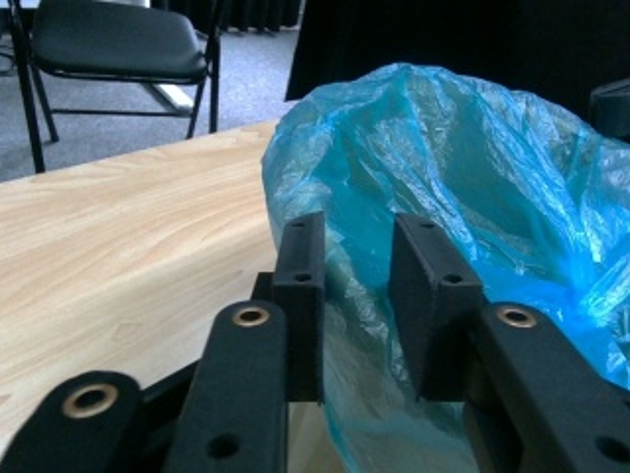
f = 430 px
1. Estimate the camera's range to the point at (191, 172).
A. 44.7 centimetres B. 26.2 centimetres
A. 44.7 centimetres
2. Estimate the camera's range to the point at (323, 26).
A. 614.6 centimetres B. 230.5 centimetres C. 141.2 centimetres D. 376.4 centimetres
C. 141.2 centimetres
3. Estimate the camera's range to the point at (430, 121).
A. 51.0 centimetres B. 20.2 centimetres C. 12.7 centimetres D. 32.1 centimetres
B. 20.2 centimetres
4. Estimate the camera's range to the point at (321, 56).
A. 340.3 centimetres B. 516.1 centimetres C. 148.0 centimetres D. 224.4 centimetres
C. 148.0 centimetres
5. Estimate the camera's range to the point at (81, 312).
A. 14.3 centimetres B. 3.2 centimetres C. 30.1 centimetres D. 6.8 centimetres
C. 30.1 centimetres
